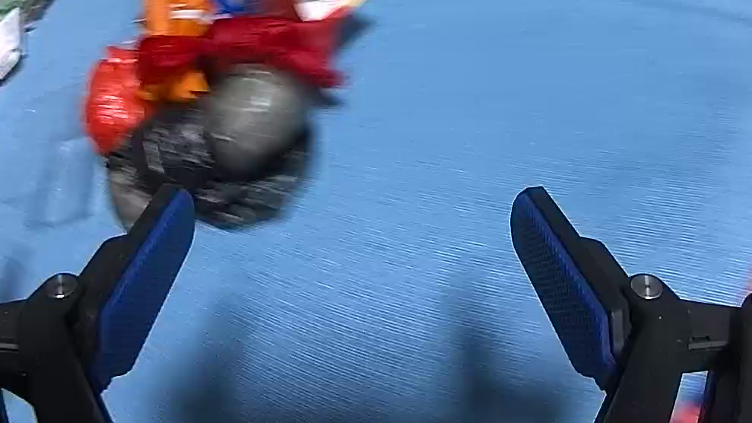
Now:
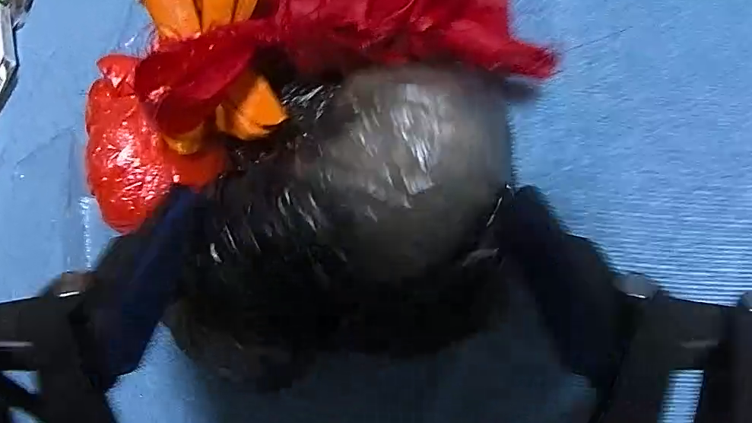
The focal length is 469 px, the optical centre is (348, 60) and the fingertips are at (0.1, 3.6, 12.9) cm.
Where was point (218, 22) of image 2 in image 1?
[185, 34]
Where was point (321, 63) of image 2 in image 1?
[229, 64]
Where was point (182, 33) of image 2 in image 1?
[164, 35]
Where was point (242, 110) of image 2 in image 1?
[184, 83]
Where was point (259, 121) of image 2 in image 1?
[193, 89]
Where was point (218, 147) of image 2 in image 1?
[161, 103]
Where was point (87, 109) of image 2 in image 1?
[93, 74]
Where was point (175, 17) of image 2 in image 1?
[161, 27]
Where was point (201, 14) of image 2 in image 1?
[176, 28]
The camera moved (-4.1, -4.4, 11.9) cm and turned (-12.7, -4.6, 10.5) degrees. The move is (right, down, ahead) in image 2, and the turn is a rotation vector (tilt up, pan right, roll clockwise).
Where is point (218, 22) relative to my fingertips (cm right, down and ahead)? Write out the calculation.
Same point in image 1: (185, 34)
Lens distortion: small
With the camera's turn undone = (185, 34) rotated by (12.7, 4.6, -10.5) degrees = (210, -43)
Shift in y = -43 − 22 = -65 px
Pixels from centre = -43 − 60 = -103 px
Depth = (focal length × move down − pixels from centre × move ahead) ÷ shift = (469 × (-4.4) − (-103) × 11.9) ÷ (-65) = (-2063.6 − (-1225.7)) ÷ (-65) = -837.9 ÷ (-65) = 12.9 cm
Right of the camera = (x − centre x) × depth ÷ focal length = (218 − 348) × 12.9 ÷ 469 = -3.6 cm
Down from the camera = (y − centre y) × depth ÷ focal length = (22 − 60) × 12.9 ÷ 469 = -1.0 cm
Offset = (right, down, depth) − fingertips = (-3.6, -1.0, 12.9) − (0.1, 3.6, 12.9) = (-3.7, -4.6, 0.0) cm
Between the fingers? no
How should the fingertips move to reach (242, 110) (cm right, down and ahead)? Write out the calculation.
Same point in image 1: (184, 83)
Lens distortion: small
With the camera's turn undone = (184, 83) rotated by (12.7, 4.6, -10.5) degrees = (221, 5)
Shift in y = 5 − 110 = -105 px
Pixels from centre = 5 − 60 = -55 px
Depth = (focal length × move down − pixels from centre × move ahead) ÷ shift = (469 × (-4.4) − (-55) × 11.9) ÷ (-105) = (-2063.6 − (-654.5)) ÷ (-105) = -1409.1 ÷ (-105) = 13.4 cm
Right of the camera = (x − centre x) × depth ÷ focal length = (242 − 348) × 13.4 ÷ 469 = -3.0 cm
Down from the camera = (y − centre y) × depth ÷ focal length = (110 − 60) × 13.4 ÷ 469 = 1.4 cm
Offset = (right, down, depth) − fingertips = (-3.0, 1.4, 13.4) − (0.1, 3.6, 12.9) = (-3.1, -2.2, 0.5) cm
Between the fingers? no
